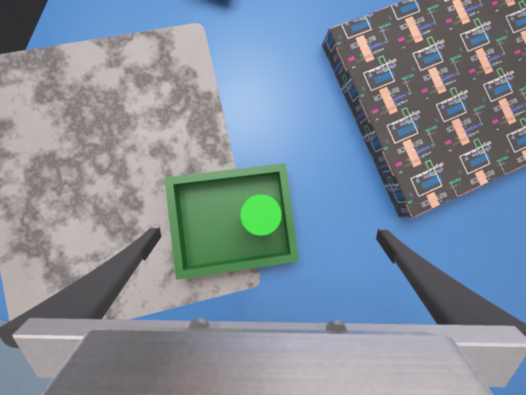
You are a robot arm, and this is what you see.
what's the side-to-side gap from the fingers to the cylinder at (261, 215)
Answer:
left by 0.005 meters
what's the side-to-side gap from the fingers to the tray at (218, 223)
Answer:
left by 0.046 meters
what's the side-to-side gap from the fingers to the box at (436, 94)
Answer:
right by 0.159 meters
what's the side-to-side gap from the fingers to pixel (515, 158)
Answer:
right by 0.237 meters
